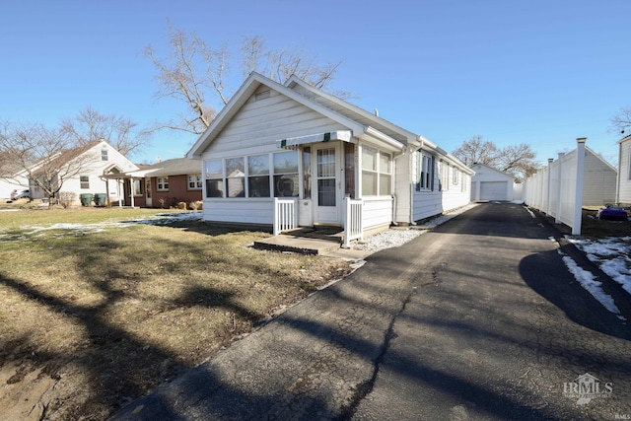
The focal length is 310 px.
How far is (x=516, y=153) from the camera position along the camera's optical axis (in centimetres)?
4991

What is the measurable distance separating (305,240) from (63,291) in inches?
179

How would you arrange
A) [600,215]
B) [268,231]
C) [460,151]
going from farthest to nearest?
[460,151] > [600,215] > [268,231]

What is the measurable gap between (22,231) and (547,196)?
2003 centimetres

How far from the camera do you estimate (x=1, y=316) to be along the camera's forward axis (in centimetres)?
345

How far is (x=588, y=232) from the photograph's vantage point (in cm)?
836

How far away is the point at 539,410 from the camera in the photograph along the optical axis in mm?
1941

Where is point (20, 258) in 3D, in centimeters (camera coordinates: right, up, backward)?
(-582, -95, -610)

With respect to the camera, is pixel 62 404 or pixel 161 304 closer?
pixel 62 404

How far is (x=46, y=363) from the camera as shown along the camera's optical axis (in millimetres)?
2621

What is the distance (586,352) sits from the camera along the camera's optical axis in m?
2.61

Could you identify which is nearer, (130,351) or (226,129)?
(130,351)

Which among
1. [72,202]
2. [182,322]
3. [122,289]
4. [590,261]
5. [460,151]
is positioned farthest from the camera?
[460,151]

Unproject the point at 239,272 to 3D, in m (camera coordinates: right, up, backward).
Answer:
(-1.27, -1.03, -5.13)

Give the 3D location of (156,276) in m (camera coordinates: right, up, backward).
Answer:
(-2.55, -1.06, -4.96)

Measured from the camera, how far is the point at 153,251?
6.79 m

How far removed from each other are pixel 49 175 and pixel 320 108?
81.2ft

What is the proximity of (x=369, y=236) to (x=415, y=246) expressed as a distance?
1.66 metres

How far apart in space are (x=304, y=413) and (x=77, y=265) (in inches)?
218

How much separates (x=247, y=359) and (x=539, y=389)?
2.19m

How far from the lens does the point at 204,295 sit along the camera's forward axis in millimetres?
4098

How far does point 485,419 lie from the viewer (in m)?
1.88

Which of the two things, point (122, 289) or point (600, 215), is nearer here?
point (122, 289)
